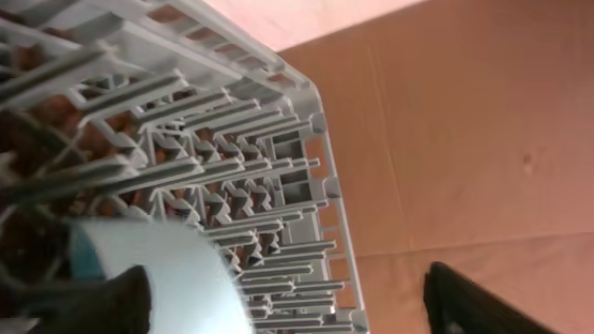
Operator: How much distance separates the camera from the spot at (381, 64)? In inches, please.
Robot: About 23.8 in.
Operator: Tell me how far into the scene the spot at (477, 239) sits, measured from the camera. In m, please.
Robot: About 0.569 m.
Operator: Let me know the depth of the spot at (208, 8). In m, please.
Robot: About 0.244 m.
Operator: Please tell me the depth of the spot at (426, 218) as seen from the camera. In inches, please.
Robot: About 23.3 in.
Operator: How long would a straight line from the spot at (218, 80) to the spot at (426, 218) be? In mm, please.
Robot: About 423 mm.
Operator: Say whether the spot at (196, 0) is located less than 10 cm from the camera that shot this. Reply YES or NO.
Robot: NO.
